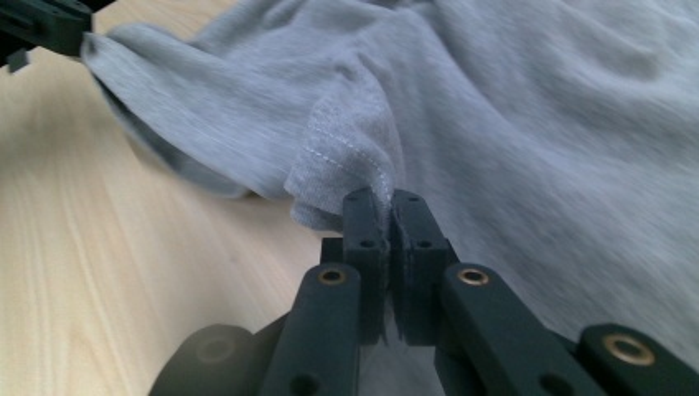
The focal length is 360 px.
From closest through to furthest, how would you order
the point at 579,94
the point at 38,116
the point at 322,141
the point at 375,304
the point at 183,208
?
the point at 375,304 → the point at 322,141 → the point at 579,94 → the point at 183,208 → the point at 38,116

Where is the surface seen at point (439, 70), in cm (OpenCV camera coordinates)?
(4.4, -6.2, 17.4)

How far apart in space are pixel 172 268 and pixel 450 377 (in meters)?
0.148

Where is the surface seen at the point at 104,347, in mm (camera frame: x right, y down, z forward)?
(-109, 67, 158)

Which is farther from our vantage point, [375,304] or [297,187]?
[297,187]

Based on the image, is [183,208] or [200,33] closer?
[183,208]

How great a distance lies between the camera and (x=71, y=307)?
0.576ft

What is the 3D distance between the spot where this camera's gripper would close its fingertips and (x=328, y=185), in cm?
1.9

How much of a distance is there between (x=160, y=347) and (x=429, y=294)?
13.1 centimetres

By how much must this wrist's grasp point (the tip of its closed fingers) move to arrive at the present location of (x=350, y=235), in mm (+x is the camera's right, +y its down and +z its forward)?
(-8, 2, -33)

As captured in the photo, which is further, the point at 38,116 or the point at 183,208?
the point at 38,116

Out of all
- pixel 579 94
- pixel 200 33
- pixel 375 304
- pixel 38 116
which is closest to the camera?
pixel 375 304

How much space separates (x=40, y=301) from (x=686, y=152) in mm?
290

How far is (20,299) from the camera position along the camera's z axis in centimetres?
18.7

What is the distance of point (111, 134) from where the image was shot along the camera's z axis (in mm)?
254

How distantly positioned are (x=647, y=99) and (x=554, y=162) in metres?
0.045

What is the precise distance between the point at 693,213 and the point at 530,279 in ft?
0.174

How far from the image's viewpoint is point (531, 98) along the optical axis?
167 millimetres

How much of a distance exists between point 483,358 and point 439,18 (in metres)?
0.190

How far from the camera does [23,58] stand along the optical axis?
1.244 feet

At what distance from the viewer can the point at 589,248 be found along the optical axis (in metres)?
0.108

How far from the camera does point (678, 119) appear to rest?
0.128 metres

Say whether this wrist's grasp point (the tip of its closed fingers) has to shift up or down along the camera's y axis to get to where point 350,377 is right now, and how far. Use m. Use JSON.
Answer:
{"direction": "down", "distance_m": 0.017}

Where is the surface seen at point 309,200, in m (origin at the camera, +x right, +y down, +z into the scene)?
(-0.013, 0.001, 0.122)

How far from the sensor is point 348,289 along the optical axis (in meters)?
0.064

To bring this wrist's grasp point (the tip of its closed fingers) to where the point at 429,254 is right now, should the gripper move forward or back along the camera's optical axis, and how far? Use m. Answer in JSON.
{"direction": "back", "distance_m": 0.038}

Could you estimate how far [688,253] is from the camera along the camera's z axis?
0.099m
